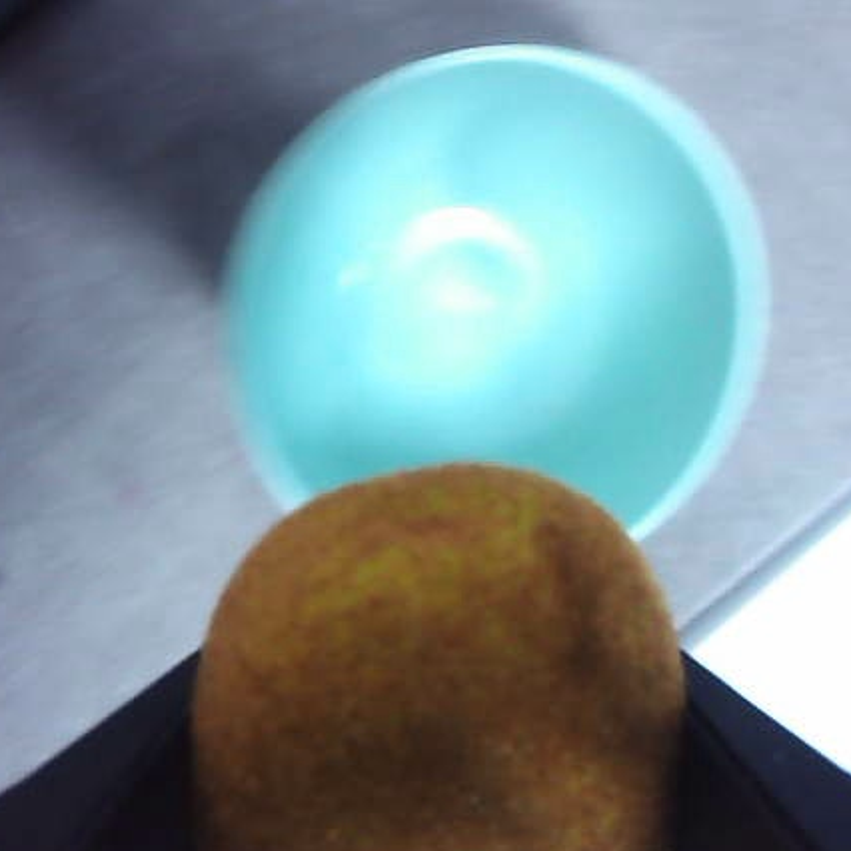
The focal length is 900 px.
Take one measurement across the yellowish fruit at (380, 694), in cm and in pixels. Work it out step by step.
Actual size ≈ 5.0 cm
Edges: (194, 694), (684, 694)
Size in pixels = 684 - 194 = 490 px
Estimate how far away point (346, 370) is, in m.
0.251
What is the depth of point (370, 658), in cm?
8.2
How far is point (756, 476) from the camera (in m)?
0.282
